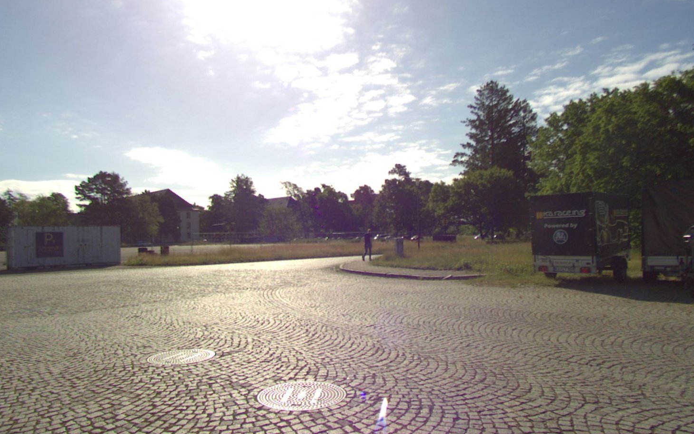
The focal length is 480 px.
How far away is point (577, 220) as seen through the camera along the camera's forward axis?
40.6ft

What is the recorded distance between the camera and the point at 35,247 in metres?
27.4

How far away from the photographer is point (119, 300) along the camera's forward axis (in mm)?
10698

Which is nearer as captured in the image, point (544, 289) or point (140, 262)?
point (544, 289)

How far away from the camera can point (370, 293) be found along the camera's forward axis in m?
11.0

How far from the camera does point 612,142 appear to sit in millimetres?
32662

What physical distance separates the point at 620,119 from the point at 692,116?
3.63 meters

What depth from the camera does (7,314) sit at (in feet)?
28.9

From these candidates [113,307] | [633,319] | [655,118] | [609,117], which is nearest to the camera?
[633,319]

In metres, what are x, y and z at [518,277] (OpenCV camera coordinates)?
(4.75, 1.65, 13.46)

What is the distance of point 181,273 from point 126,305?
9.78m

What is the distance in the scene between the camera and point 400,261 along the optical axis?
19.9m

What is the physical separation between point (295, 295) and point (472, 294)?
4.02m

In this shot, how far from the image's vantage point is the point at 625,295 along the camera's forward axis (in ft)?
31.7

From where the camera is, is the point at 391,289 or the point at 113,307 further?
the point at 391,289

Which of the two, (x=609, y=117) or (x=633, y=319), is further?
(x=609, y=117)

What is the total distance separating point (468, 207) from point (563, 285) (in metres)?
61.6

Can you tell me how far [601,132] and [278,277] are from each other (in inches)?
875

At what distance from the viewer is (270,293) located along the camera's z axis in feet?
38.4

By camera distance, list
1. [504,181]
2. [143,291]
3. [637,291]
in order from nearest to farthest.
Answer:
[637,291], [143,291], [504,181]

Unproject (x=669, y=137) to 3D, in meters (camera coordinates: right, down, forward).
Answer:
(17.28, -4.13, 26.75)

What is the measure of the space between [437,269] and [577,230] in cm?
530

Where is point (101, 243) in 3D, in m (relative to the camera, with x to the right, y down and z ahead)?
(-16.01, 1.66, 30.13)
